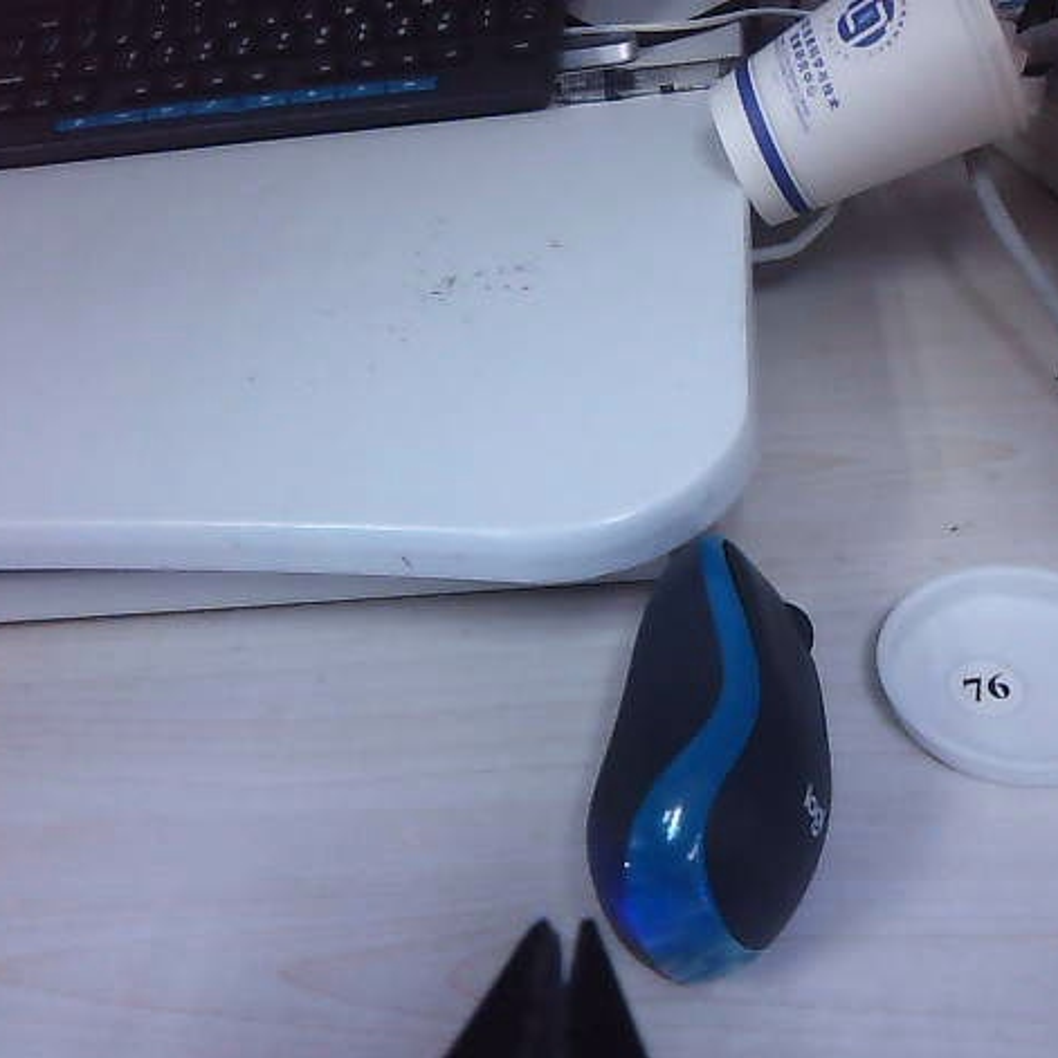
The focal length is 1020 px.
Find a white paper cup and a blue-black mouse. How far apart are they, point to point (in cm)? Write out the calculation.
White paper cup: at (870, 90), depth: about 32.6 cm
Blue-black mouse: at (710, 791), depth: about 18.5 cm
Difference in the image plane: about 19.6 cm
Depth difference = 32.6 - 18.5 = 14.1 cm
Distance = sqrt(difference in the image plane^2 + depth difference^2) = sqrt(19.6^2 + 14.1^2) = 24.1 cm
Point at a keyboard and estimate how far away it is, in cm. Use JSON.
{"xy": [41, 79], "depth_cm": 50.1}
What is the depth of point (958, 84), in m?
0.319
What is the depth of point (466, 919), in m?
0.227
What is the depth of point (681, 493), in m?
0.245
